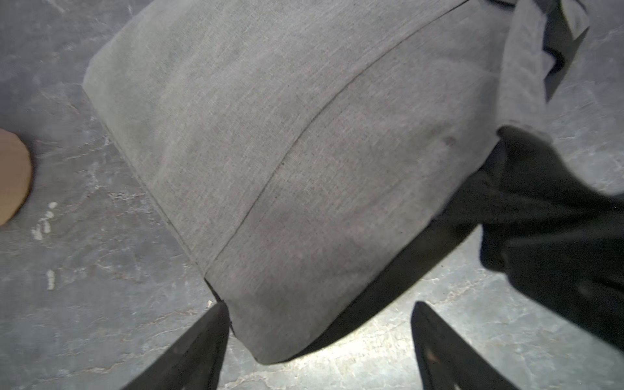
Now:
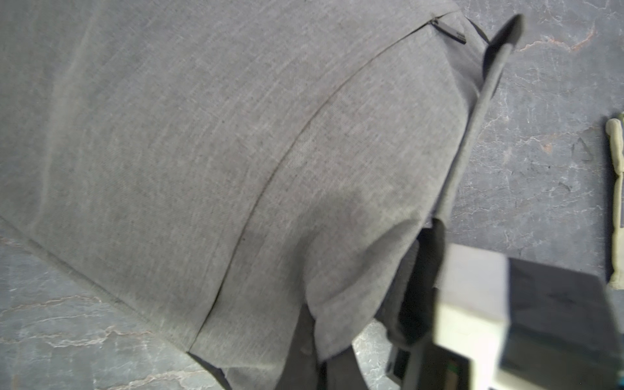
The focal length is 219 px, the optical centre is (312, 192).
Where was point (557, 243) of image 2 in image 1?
out of view
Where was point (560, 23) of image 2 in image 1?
out of view
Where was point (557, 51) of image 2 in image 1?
out of view
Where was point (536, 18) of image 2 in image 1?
out of view
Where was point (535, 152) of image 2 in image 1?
out of view
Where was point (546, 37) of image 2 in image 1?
out of view
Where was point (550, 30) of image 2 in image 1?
out of view
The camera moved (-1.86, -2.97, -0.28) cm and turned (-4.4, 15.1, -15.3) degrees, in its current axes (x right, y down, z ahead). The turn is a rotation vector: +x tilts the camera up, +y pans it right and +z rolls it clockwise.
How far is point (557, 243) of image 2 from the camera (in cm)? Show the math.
Same point in image 1: out of view, so can't triangulate
Estimated depth ~ 30.4 cm
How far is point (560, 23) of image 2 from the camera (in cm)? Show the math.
Same point in image 1: out of view, so can't triangulate
Estimated depth ~ 32.3 cm
